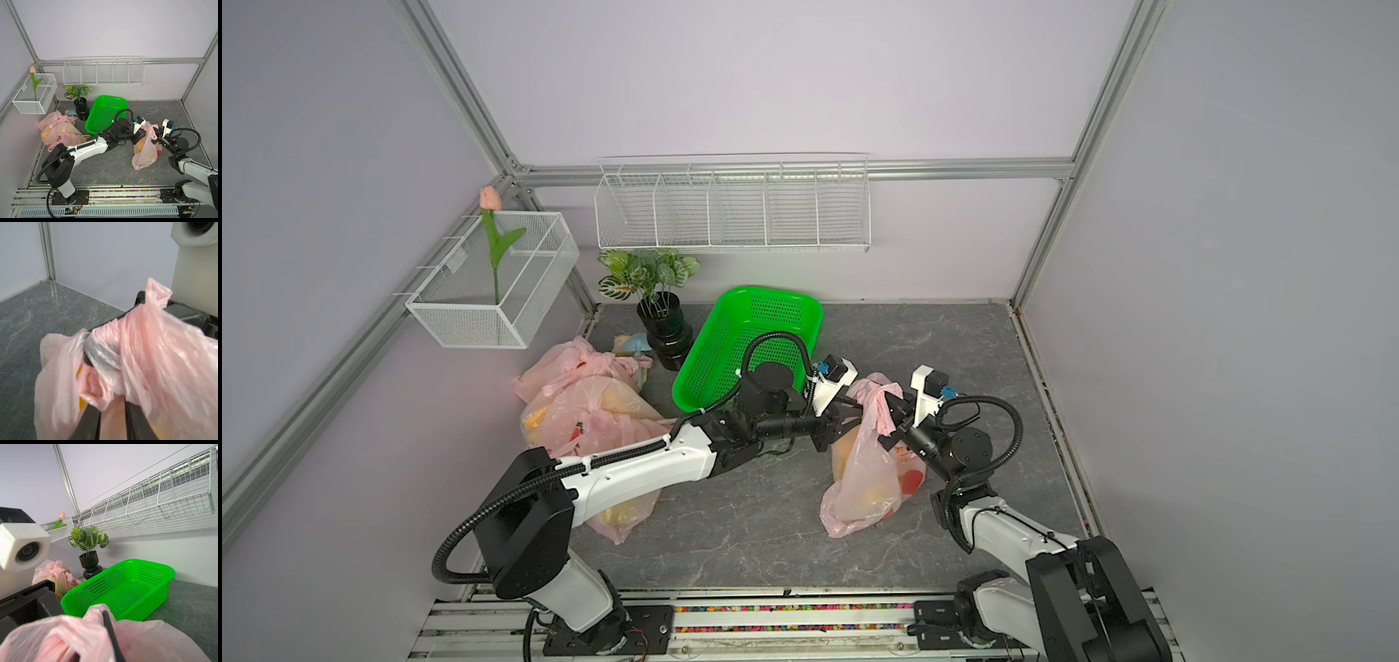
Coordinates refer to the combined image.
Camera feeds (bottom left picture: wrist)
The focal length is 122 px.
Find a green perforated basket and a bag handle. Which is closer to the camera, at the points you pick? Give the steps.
Green perforated basket: pixel (130, 587), depth: about 54.7 cm
Bag handle: pixel (73, 636), depth: about 6.7 cm
Comparison: 6.7 < 54.7
Answer: bag handle
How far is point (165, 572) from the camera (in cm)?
43.0
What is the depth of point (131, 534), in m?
0.63
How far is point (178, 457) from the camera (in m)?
0.38
